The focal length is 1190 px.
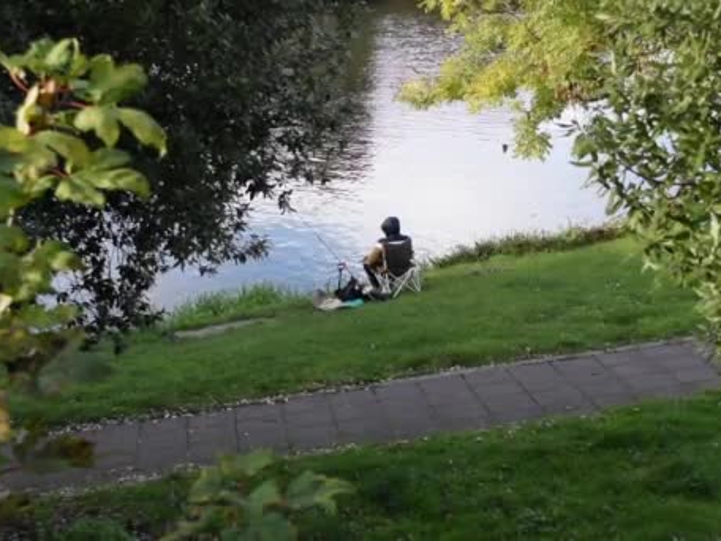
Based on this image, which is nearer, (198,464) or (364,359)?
(198,464)

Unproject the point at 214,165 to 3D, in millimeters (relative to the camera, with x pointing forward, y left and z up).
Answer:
(5498, 674, 485)

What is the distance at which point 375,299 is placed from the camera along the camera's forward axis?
14.4 meters

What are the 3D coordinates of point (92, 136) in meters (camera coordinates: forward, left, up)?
(4.69, 1.05, 0.52)

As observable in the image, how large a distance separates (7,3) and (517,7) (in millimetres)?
12967

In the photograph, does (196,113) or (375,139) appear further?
(375,139)

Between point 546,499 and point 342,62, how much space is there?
2508mm

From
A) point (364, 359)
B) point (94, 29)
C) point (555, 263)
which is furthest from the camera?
point (555, 263)

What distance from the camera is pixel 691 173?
3.78m

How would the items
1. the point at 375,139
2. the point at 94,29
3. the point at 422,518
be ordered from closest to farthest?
1. the point at 94,29
2. the point at 422,518
3. the point at 375,139

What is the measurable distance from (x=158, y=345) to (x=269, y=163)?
6.68m

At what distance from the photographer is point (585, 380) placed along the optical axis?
8472 mm

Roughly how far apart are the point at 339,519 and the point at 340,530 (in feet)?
0.47

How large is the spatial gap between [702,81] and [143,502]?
402 cm

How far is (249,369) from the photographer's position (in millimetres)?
9665

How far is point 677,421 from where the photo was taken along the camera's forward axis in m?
7.09

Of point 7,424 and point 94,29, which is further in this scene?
point 94,29

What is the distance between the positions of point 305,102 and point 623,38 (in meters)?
2.00

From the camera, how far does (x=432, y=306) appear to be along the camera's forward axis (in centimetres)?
1247

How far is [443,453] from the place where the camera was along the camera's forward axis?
690 cm

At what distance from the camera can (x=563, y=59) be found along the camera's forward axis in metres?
14.2

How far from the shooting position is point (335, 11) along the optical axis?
20.0 feet

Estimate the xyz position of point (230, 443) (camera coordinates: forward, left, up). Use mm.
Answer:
(7729, 845, -1122)
